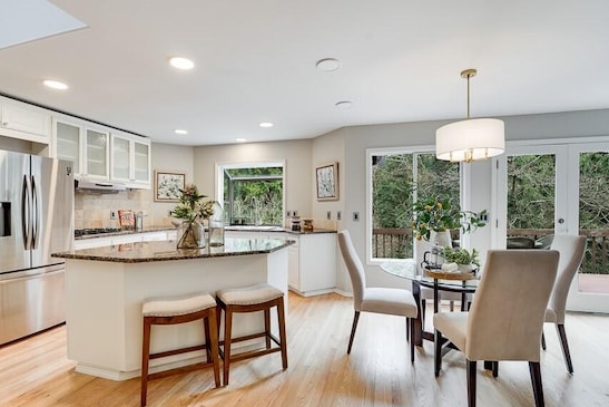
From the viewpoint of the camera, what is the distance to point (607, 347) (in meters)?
2.82

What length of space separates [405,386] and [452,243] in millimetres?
1350

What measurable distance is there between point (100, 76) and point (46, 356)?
2.32 meters

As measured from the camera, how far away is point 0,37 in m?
2.17

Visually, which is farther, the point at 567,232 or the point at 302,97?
the point at 567,232

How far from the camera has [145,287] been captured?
2.12m

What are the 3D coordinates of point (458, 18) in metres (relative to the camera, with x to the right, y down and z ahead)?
(0.89, -1.07, 1.97)

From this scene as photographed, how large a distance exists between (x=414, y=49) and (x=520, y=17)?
23.6 inches

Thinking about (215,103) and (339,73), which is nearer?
(339,73)

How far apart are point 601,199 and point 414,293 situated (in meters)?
2.73

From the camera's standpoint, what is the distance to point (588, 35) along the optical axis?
87.1 inches

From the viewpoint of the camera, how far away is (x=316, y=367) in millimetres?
2367

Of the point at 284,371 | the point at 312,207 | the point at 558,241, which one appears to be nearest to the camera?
the point at 284,371

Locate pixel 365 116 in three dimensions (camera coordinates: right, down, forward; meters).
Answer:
(0.73, -1.04, 3.96)

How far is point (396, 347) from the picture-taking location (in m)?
2.75

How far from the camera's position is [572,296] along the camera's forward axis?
3.84 m

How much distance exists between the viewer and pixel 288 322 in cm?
329

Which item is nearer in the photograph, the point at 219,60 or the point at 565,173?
the point at 219,60

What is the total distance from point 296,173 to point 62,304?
3.45 metres

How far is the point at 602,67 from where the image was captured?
273cm

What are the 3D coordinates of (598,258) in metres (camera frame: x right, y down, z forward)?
(3.32, 0.63, 3.81)

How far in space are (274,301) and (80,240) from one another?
2.56 m

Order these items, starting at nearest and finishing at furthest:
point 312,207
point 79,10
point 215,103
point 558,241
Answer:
point 79,10, point 558,241, point 215,103, point 312,207
